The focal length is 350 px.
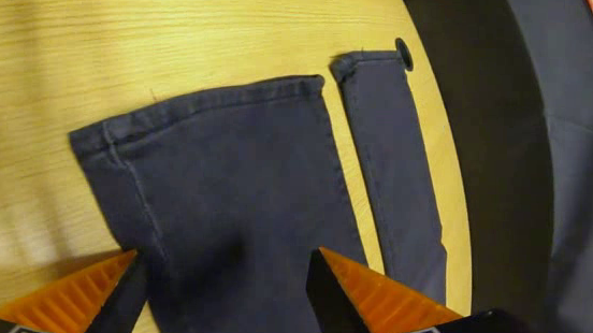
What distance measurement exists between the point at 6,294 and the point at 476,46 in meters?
0.637

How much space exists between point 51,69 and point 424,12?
587 millimetres

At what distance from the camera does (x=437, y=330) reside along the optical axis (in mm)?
80

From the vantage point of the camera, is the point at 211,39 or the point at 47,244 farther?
the point at 211,39

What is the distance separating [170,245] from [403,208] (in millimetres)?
271

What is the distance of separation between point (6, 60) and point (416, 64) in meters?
0.515

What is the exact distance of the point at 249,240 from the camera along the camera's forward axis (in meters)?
0.194

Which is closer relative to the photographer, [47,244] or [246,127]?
[47,244]

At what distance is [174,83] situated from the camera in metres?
0.169

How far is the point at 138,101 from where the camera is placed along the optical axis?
0.152 m

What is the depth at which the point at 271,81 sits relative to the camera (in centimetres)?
22.2

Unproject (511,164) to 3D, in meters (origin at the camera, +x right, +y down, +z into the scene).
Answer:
(0.379, 0.011, 0.518)

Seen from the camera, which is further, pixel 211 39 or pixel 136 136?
pixel 211 39

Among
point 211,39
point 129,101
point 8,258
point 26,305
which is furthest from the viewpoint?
point 211,39

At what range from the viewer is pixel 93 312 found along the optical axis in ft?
0.281

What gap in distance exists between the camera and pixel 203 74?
0.605 feet

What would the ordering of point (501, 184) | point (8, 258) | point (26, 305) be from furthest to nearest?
point (501, 184) > point (8, 258) > point (26, 305)

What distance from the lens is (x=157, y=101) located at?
0.160 meters

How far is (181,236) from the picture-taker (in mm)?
160

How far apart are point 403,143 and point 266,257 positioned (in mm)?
242

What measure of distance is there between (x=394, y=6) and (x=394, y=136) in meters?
0.277

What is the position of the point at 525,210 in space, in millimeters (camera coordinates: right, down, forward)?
(422, 104, 524)

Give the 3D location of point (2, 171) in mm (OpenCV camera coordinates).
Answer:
(-115, 7, 100)
